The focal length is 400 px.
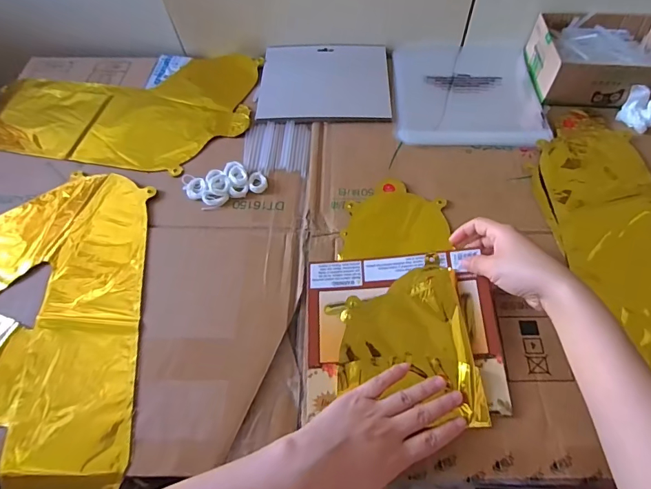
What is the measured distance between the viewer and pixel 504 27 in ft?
2.000

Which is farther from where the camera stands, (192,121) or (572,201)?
(192,121)

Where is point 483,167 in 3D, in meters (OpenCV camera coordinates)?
(0.211, -0.103, 0.519)

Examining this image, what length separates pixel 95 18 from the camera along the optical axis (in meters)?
1.083

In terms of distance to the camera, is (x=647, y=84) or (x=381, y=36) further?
(x=381, y=36)

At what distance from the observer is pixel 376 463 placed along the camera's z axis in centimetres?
35.2

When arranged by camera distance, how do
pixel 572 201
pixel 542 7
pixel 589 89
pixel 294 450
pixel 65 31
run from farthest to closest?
1. pixel 65 31
2. pixel 542 7
3. pixel 589 89
4. pixel 572 201
5. pixel 294 450

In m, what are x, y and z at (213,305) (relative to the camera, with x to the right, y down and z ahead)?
(-0.119, 0.064, 0.452)

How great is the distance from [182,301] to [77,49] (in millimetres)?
1014

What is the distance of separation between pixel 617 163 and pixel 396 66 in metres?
0.341

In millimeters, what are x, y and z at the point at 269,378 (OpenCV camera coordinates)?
(-54, 131, 416)

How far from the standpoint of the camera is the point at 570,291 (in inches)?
13.04

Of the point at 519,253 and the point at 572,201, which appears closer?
the point at 519,253

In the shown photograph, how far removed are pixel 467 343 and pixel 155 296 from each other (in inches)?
13.17

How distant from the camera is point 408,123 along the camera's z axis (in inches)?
21.99

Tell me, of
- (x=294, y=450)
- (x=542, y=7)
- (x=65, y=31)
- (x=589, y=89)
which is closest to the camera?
(x=294, y=450)

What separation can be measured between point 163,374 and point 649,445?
1.345ft

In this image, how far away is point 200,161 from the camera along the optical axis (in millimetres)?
545

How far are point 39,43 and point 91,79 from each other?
22.04 inches

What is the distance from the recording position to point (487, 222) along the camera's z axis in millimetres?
407

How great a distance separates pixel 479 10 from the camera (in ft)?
1.969

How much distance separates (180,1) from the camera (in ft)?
1.932

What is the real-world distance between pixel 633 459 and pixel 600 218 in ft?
0.915
